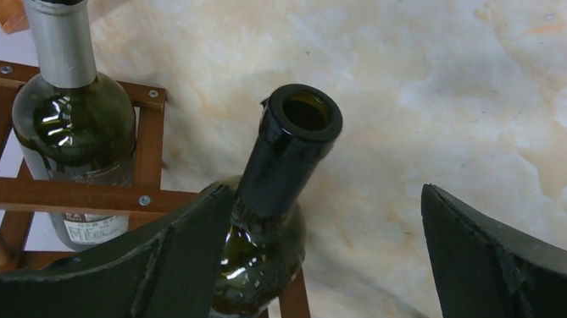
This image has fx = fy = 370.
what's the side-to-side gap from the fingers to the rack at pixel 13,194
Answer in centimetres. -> 19.7 centimetres left
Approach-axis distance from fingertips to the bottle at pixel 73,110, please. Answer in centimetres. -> 8.7 centimetres
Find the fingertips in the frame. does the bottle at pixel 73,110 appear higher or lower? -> Higher
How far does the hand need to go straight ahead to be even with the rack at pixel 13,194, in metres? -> 0.043 metres
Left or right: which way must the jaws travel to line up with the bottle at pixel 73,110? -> Left
